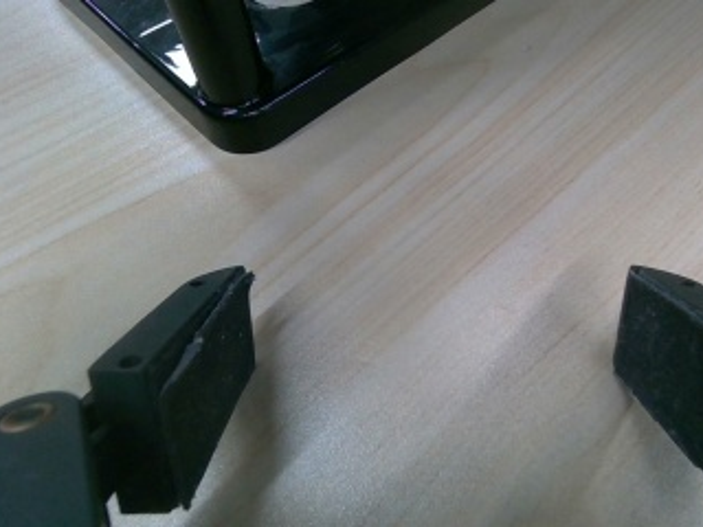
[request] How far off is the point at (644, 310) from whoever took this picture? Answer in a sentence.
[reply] The point at (644, 310) has a depth from the camera of 7.8cm.
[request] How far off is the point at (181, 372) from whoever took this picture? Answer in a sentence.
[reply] The point at (181, 372) has a depth from the camera of 6.6cm.
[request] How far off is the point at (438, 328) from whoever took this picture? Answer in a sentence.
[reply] The point at (438, 328) has a depth from the camera of 10.6cm.
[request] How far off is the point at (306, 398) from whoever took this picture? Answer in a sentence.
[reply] The point at (306, 398) has a depth from the camera of 10.1cm.
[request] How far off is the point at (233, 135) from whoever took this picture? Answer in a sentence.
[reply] The point at (233, 135) has a depth from the camera of 12.7cm.
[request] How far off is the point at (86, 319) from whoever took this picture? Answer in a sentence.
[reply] The point at (86, 319) has a depth from the camera of 11.2cm.
